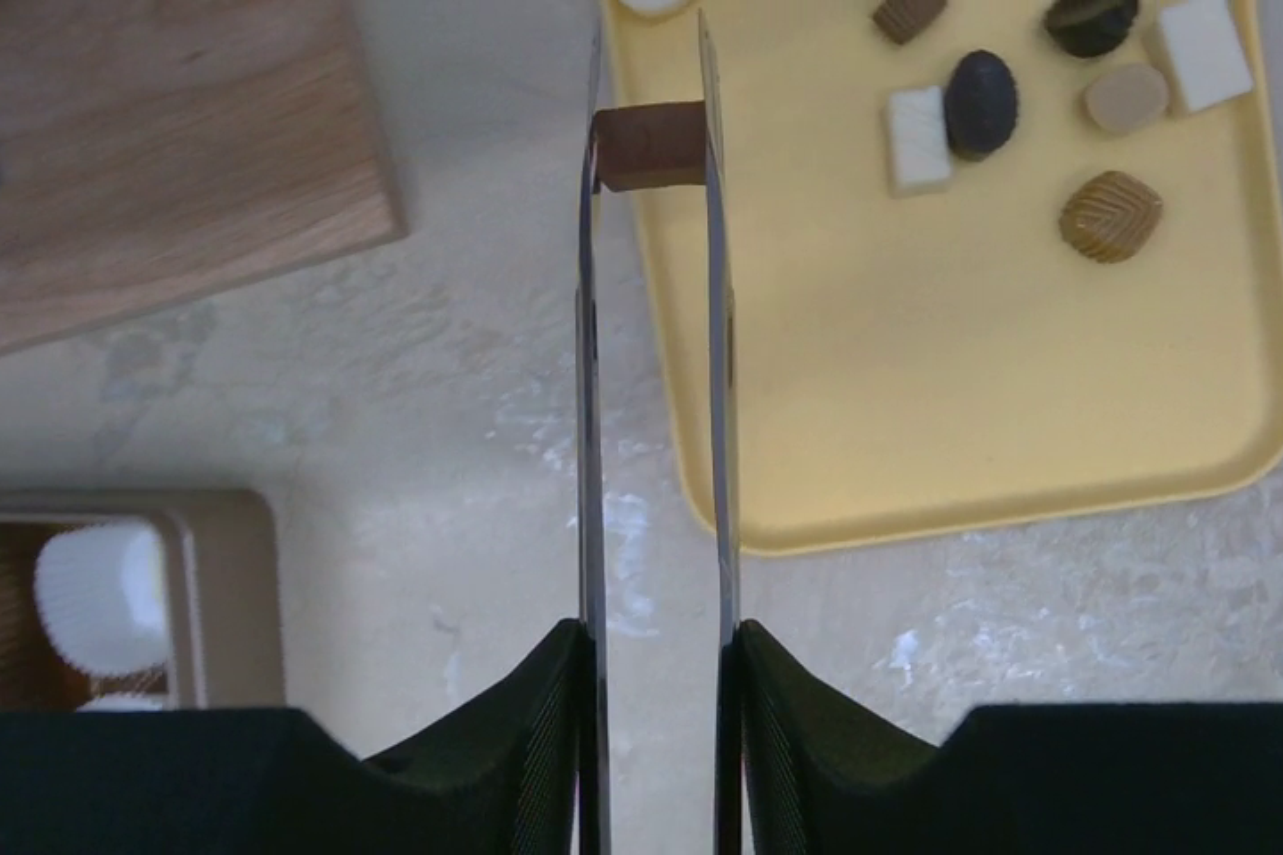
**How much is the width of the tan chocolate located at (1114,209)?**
Maybe 2.9 centimetres.

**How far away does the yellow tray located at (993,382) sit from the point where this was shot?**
Roughly 29.0 centimetres.

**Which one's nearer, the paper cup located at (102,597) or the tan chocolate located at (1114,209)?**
The tan chocolate is closer to the camera.

